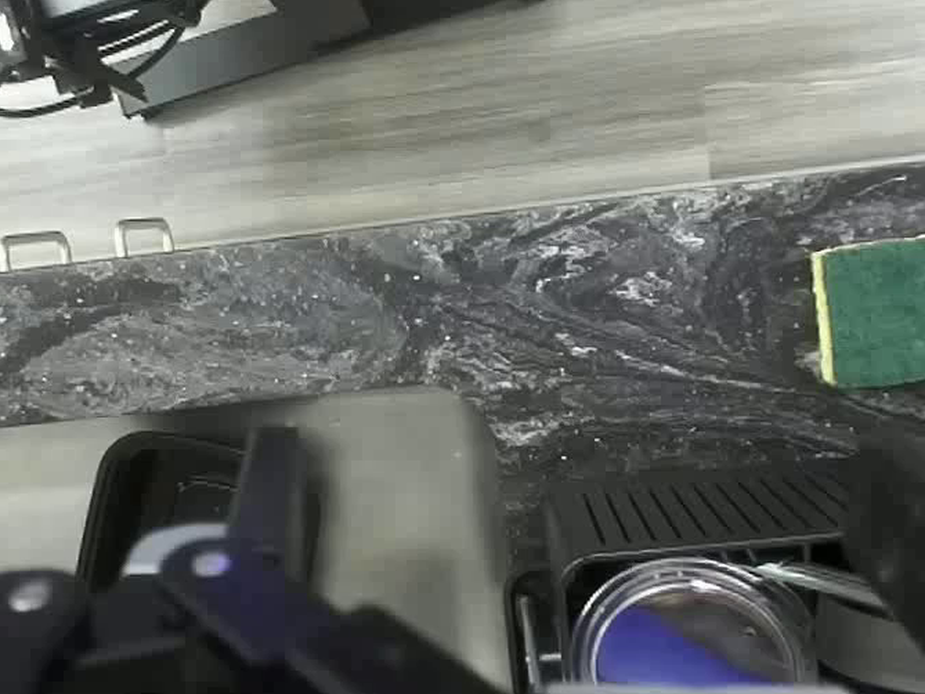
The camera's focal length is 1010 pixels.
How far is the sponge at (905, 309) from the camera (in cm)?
50.9
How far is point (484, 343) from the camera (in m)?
0.539
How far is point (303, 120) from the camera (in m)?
1.440
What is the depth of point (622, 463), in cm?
54.4
